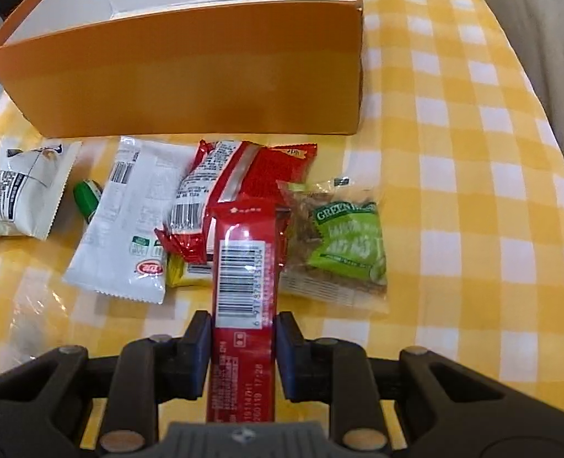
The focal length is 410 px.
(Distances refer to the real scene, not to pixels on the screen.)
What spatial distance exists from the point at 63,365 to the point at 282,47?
0.724 feet

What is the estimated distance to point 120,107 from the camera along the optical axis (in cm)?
29.9

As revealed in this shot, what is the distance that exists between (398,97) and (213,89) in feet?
0.491

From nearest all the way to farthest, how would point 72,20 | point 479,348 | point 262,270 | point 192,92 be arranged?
point 262,270
point 479,348
point 192,92
point 72,20

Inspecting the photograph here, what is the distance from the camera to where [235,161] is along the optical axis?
0.266 m

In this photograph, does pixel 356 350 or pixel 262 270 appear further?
pixel 262 270

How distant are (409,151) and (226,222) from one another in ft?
0.634

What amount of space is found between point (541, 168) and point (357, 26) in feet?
0.596

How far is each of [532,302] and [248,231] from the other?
0.199 metres

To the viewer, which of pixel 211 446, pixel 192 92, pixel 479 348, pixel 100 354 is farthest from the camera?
pixel 192 92

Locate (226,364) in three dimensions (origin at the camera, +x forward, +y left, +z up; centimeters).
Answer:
(13.1, 1.8, -4.5)

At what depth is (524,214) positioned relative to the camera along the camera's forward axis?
25.7 cm

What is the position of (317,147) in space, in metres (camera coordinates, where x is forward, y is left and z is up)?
(0.303, -0.027, 0.060)

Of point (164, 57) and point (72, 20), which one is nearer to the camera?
point (164, 57)

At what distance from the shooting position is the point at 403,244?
10.10 inches

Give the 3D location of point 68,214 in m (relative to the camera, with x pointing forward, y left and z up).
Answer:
(0.295, 0.168, 0.011)

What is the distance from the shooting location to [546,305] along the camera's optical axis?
0.226 metres

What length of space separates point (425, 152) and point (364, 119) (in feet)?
0.179

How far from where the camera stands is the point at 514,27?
0.535 metres

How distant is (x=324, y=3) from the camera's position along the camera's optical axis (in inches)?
8.18

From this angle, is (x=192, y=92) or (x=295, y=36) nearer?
(x=295, y=36)

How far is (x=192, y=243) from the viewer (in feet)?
0.787

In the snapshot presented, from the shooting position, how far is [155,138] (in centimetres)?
32.5
